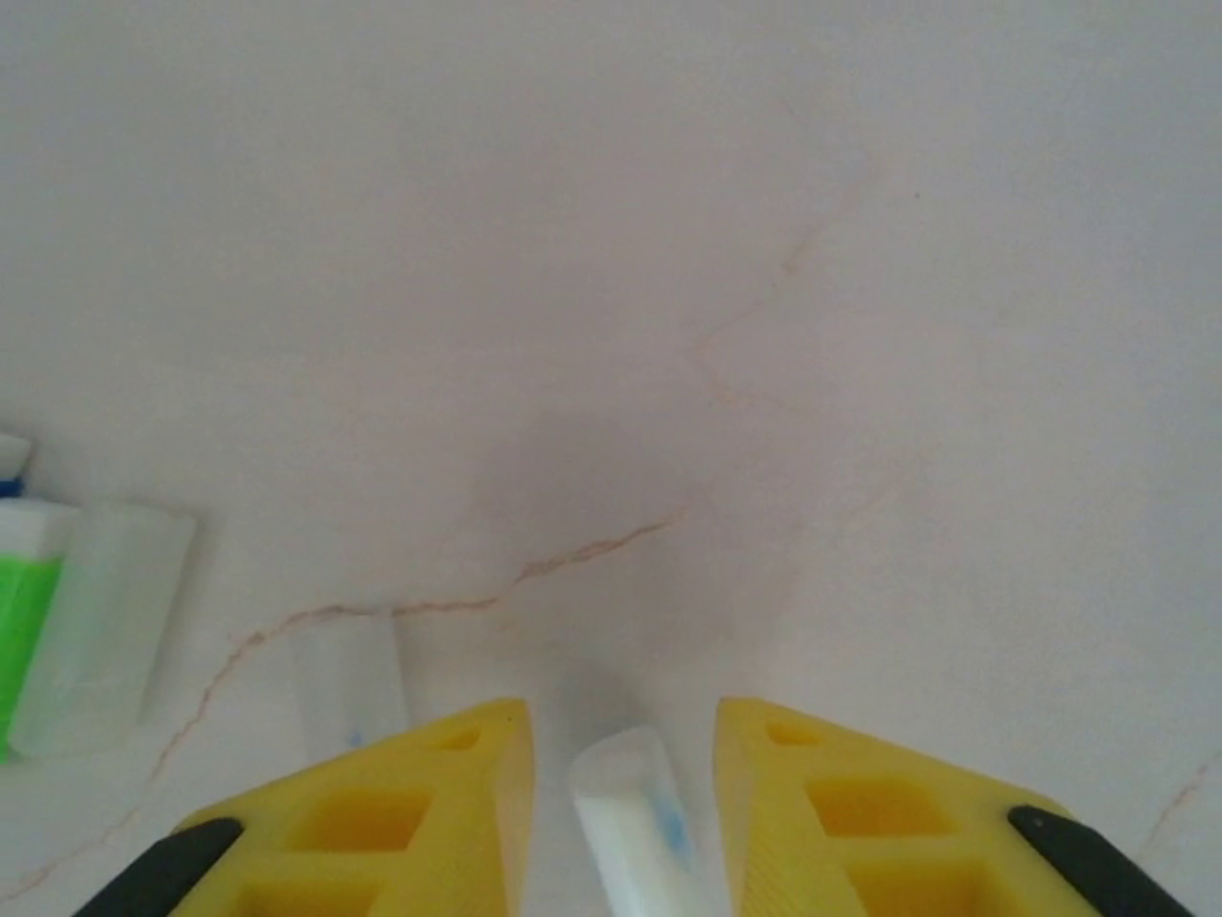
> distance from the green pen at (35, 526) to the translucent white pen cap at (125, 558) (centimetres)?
1.3 cm
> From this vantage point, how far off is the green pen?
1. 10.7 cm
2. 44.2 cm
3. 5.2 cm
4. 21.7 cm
1. 10.7 cm
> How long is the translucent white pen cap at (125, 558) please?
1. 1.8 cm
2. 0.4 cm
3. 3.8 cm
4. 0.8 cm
3. 3.8 cm
